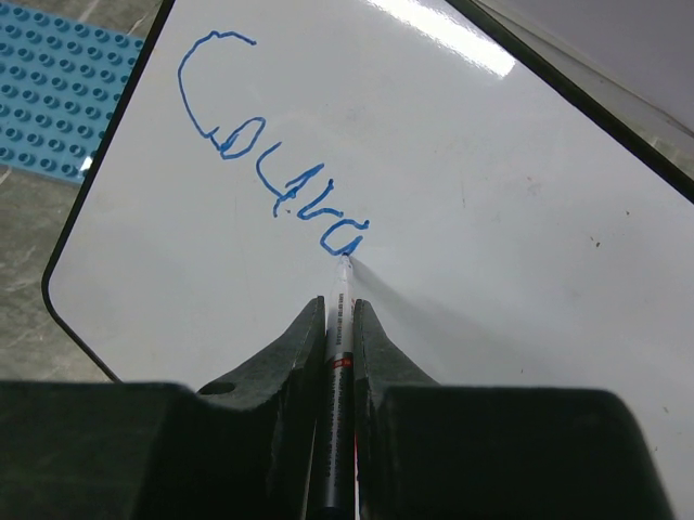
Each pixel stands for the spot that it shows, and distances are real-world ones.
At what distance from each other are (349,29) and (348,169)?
0.176 feet

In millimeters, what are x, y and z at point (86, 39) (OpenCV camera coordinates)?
(-213, -173, 333)

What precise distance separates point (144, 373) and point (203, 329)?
56 millimetres

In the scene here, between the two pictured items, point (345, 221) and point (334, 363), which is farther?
point (345, 221)

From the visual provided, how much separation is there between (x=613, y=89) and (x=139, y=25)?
429mm

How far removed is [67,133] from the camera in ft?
1.04

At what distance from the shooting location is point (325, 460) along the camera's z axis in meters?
0.09

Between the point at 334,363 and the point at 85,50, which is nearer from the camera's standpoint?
the point at 334,363

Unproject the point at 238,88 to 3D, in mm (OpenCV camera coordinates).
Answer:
(-51, -73, 184)

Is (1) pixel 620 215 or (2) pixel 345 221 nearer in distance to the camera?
(1) pixel 620 215

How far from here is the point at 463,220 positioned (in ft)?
0.57

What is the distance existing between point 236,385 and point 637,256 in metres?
0.15

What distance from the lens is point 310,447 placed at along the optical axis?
0.10 meters

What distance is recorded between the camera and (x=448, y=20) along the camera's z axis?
0.15 m

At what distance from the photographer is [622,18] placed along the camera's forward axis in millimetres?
361

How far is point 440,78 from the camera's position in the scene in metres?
0.16

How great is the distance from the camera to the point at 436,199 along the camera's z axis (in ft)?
0.57
